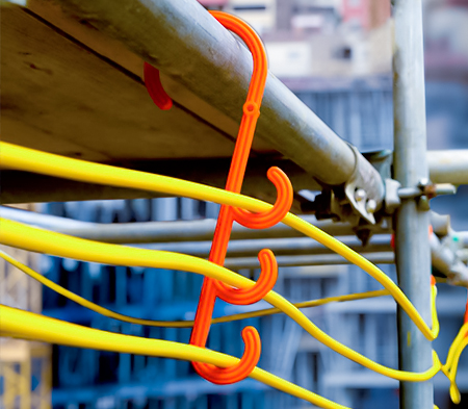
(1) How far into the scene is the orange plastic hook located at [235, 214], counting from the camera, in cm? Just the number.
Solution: 104.0
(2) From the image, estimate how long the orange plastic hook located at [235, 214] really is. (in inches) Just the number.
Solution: 15.4
